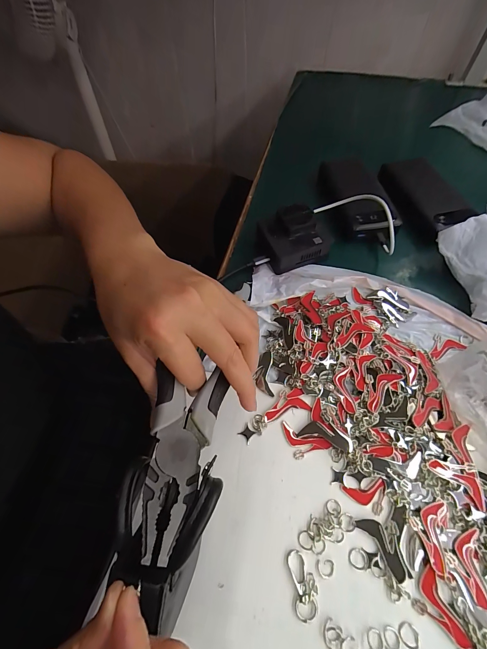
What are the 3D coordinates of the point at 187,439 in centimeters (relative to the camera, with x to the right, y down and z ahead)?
(-3.4, 7.0, 17.3)

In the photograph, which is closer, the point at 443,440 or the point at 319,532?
the point at 319,532

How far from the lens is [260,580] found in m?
0.213

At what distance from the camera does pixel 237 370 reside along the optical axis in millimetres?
186

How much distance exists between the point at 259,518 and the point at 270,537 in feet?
0.050

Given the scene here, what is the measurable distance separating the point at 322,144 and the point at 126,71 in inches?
30.00

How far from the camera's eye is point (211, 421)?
0.182 metres

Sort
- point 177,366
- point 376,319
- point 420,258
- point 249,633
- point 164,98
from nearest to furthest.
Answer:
point 177,366
point 249,633
point 376,319
point 420,258
point 164,98

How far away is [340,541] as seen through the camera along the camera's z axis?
222 millimetres

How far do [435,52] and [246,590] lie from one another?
1.077m

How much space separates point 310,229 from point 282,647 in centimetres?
37.6

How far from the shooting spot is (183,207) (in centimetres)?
95.2

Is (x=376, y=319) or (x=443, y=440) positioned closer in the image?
(x=443, y=440)

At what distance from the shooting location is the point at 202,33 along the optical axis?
0.722 m

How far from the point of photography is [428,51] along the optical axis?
67.5cm

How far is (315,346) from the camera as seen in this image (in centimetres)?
29.9

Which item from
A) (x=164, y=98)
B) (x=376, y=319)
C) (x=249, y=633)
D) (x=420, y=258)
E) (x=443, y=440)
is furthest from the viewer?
(x=164, y=98)

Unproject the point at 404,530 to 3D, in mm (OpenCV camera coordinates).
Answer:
(127, 162, 224)

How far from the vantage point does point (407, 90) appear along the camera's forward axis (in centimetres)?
63.1

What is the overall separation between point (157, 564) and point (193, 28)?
1067 millimetres

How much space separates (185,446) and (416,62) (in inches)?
39.39

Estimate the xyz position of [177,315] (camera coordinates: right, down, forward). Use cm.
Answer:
(-3.8, -0.5, 16.4)
